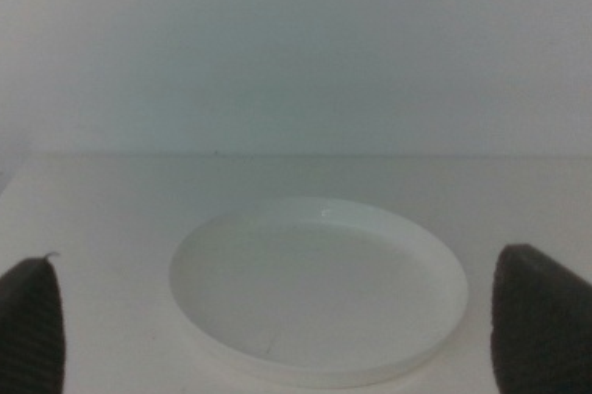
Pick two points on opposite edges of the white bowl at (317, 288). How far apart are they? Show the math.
True size ≈ 18.0 cm
Edges: (172, 293), (467, 293)
Apparent size = 467 - 172 = 295 px
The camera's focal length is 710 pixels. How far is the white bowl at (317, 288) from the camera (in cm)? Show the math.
Depth = focal length × true size / apparent size = 710 × 18.0 / 295 = 43.3 cm
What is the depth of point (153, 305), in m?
0.45
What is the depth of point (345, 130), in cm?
65.0
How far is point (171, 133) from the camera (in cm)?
65.2
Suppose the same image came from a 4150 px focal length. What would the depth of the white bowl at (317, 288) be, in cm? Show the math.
Depth = focal length × true size / apparent size = 4150 × 18.0 / 295 = 253.2 cm
